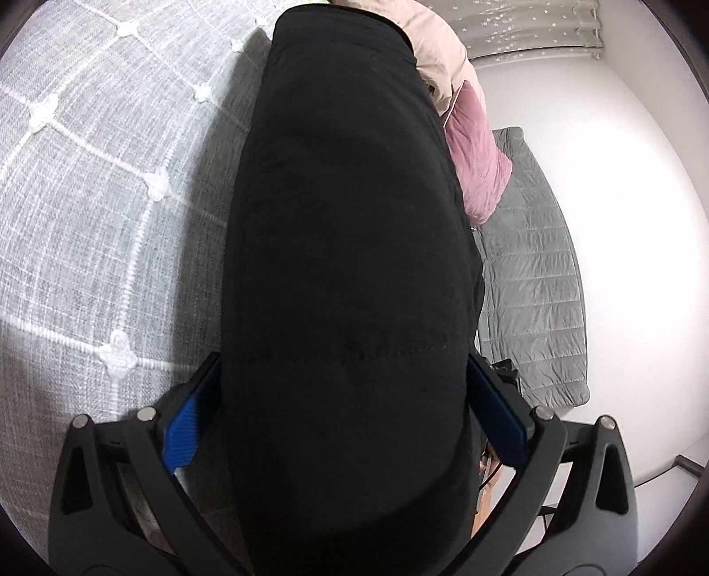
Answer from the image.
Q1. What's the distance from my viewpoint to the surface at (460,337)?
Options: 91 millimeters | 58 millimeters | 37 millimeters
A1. 91 millimeters

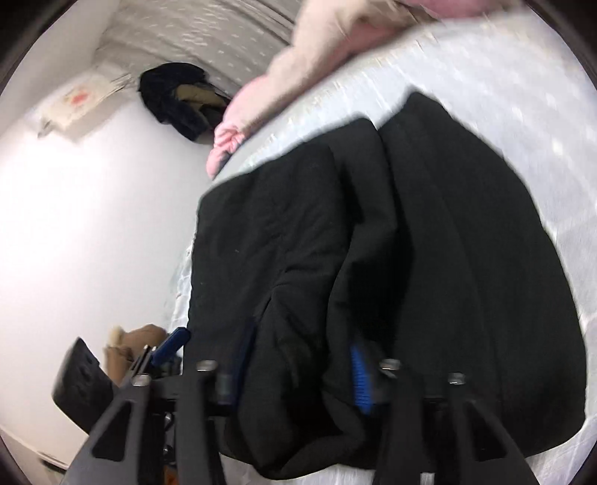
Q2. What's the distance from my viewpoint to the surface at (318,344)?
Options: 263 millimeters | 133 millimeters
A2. 133 millimeters

